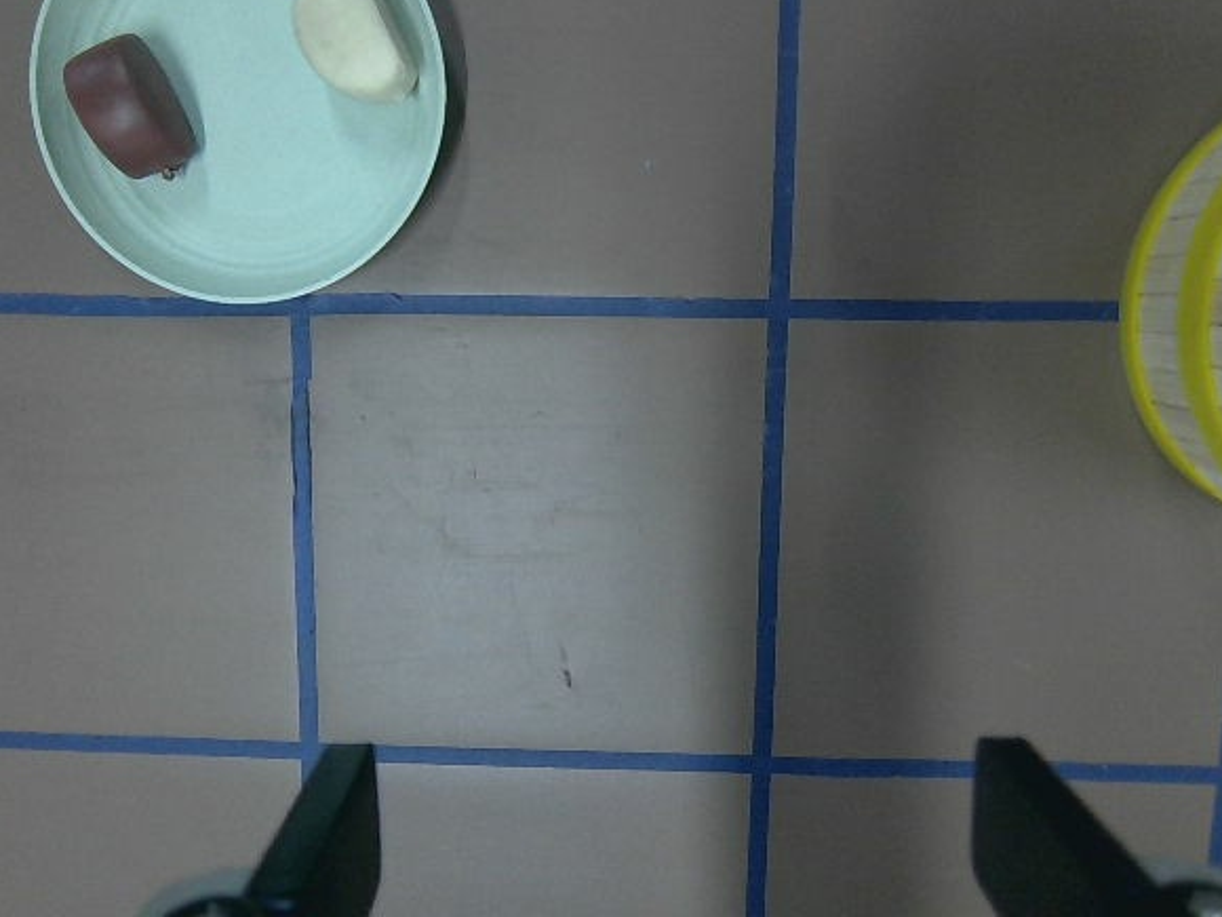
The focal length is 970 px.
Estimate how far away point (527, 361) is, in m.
0.492
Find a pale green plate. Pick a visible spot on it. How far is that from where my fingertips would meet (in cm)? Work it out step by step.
Where the fingertips would meet: pixel (668, 764), depth: about 16.0 cm
Pale green plate: pixel (304, 178), depth: about 48.2 cm
Ahead = object depth - fingertip depth = 48.2 - 16.0 = 32.2 cm
Right of the fingertips: about -15.7 cm
Down from the fingertips: about -17.3 cm
Total distance = sqrt(ahead^2 + right^2 + down^2) = sqrt(32.2^2 + (-15.7)^2 + (-17.3)^2) = 39.8 cm
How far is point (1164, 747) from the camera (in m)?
0.500
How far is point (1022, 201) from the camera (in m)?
0.471
